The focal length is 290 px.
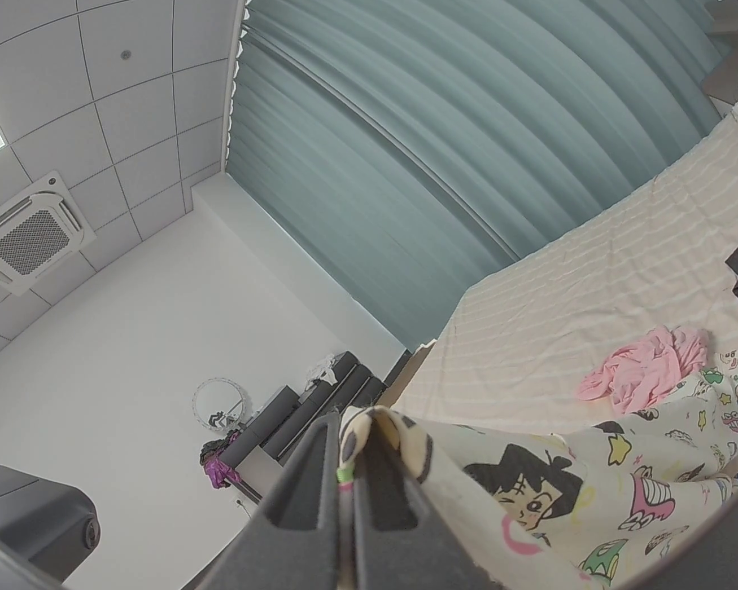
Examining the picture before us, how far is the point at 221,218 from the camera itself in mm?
2736

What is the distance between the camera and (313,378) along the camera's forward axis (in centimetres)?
269.4

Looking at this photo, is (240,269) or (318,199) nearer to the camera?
(318,199)

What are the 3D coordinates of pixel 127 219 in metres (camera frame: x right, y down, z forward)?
(-2.328, -0.688, 2.188)

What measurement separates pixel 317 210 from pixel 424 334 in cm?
149.4

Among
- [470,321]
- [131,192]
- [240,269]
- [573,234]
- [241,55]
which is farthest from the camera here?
[240,269]

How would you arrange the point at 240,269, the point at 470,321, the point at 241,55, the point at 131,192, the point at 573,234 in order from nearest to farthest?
the point at 573,234 < the point at 470,321 < the point at 241,55 < the point at 131,192 < the point at 240,269

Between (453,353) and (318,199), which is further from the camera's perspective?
(318,199)

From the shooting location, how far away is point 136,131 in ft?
5.196

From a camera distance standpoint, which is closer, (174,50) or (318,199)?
(174,50)

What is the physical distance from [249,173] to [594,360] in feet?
10.085

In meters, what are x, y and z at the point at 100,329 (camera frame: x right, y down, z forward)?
(-2.604, 0.405, 2.164)

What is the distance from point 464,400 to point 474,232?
3.628 ft

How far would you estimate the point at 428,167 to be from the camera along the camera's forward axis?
5.341 feet

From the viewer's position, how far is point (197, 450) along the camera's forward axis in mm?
2242

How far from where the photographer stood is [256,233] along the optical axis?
9.304 ft

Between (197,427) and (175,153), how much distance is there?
2.557 m

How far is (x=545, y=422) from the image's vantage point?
63.0 cm

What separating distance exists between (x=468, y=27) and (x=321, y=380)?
2734 mm

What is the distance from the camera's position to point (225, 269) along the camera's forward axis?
9.327 feet

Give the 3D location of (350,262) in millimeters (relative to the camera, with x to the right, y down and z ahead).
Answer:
(-168, -295, 2667)

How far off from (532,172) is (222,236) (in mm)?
2912

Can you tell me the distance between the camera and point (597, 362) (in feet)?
2.042
